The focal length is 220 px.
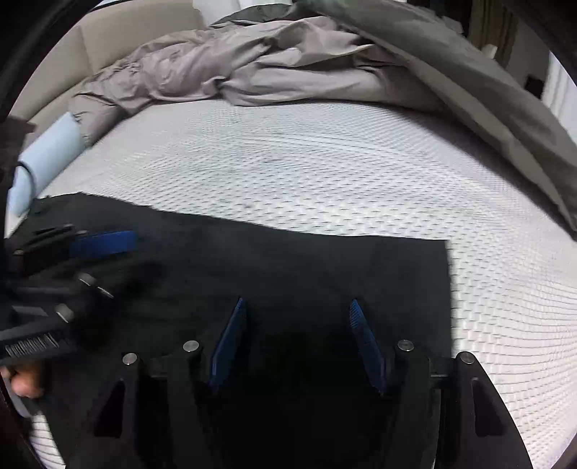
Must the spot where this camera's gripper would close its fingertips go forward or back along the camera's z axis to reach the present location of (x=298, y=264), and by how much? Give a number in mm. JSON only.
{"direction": "forward", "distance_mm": 30}

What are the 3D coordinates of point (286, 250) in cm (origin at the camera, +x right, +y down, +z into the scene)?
(-0.7, 0.5, 16.5)

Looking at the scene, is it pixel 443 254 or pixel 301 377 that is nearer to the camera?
pixel 301 377

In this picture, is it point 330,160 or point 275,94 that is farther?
point 275,94

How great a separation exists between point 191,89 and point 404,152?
0.56 m

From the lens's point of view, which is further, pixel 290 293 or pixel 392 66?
pixel 392 66

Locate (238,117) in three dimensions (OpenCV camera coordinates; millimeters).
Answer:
(-102, -227, 337)

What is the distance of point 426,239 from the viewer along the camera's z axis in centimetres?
16.9

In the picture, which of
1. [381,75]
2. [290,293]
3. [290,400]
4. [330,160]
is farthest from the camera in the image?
[381,75]

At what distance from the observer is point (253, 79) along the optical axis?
0.37 meters

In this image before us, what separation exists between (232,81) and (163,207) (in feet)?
1.28

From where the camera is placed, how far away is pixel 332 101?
37.9 cm

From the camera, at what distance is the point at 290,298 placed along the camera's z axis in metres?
0.14

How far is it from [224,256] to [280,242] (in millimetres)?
45

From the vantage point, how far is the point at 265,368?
11.2cm

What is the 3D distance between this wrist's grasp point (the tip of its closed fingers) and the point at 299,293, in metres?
0.02

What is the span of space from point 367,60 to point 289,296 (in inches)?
18.64

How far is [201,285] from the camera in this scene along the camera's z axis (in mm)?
148

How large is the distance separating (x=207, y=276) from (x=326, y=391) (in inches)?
4.44

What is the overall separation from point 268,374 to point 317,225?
0.12 metres

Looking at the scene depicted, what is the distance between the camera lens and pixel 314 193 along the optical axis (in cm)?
20.6

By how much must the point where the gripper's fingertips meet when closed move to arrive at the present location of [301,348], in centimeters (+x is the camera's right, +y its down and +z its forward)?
(0.2, 2.6, -0.8)

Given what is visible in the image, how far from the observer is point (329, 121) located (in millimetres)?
313

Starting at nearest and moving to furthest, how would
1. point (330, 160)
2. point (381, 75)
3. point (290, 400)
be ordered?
1. point (290, 400)
2. point (330, 160)
3. point (381, 75)

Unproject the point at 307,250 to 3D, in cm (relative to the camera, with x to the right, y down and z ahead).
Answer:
(0.9, 0.5, 16.6)

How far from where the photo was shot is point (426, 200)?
0.20 m

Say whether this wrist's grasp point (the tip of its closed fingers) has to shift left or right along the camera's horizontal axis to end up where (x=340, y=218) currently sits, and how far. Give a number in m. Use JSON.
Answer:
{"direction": "right", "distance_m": 0.038}
